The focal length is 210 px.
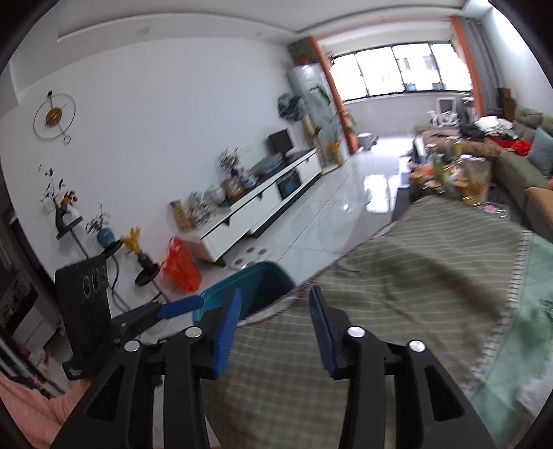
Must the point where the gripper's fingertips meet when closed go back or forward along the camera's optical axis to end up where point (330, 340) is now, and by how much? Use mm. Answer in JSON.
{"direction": "back", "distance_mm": 54}

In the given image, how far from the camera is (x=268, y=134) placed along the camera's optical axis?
7.798 feet

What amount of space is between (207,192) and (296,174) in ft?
3.278

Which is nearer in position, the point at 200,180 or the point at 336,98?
the point at 200,180

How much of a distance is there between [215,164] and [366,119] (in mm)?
3550

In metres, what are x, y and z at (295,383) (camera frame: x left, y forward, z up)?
(-0.020, 0.153, -0.126)

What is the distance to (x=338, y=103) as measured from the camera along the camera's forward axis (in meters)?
2.727

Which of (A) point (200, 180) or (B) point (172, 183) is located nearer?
(B) point (172, 183)

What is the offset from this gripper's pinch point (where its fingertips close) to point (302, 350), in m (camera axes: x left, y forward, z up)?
(-0.026, 0.047, -0.068)

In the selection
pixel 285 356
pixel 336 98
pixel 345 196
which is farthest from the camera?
pixel 336 98

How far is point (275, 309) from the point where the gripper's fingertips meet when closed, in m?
0.113

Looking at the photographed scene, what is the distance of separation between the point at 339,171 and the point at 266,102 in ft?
4.365

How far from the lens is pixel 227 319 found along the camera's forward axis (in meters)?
0.089

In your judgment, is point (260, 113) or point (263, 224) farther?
point (260, 113)

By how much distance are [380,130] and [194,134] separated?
3721mm

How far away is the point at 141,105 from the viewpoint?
122.0 centimetres

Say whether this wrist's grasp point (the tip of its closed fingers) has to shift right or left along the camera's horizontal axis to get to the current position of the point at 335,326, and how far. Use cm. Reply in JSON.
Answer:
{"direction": "right", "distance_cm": 2.5}

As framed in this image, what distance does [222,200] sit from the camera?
1792mm

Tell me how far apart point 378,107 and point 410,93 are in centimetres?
82.1

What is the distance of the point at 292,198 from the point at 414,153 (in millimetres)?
1354

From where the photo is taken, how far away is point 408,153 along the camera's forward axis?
1331 mm

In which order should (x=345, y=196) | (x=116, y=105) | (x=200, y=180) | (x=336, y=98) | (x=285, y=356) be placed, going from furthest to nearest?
(x=336, y=98) → (x=345, y=196) → (x=200, y=180) → (x=116, y=105) → (x=285, y=356)

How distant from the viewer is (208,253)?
4.960ft

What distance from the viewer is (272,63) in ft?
7.678

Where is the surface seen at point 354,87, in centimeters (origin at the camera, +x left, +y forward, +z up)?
(-173.8, 346.6, 325.1)

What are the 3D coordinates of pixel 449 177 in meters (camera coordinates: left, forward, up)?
(-0.815, 0.699, 0.281)

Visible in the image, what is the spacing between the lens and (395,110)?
314.8cm
